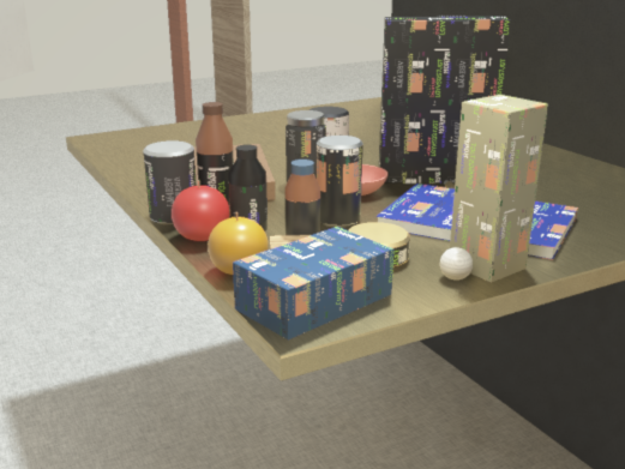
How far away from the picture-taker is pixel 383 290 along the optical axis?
87.5 cm

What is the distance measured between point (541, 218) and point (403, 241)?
0.798 ft

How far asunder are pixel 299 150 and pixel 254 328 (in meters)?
0.480

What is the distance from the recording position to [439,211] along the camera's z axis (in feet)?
3.615

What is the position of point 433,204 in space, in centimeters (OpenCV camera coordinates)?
(18.2, -4.5, 113.1)

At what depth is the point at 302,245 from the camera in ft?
2.866

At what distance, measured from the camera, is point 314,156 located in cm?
123.2

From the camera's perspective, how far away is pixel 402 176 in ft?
4.197

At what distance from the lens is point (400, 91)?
1.225 metres

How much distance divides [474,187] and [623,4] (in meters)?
0.620

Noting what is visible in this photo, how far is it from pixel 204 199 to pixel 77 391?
3.285 ft

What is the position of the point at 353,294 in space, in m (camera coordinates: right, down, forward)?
(0.046, 0.068, 0.839)

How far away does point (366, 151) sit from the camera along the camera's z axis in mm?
1465

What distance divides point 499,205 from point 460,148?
0.283ft

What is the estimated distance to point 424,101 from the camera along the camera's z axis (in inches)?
48.42

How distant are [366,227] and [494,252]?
17.6cm

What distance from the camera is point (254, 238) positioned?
0.908 metres

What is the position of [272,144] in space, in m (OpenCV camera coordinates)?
(-0.081, -0.182, 1.516)
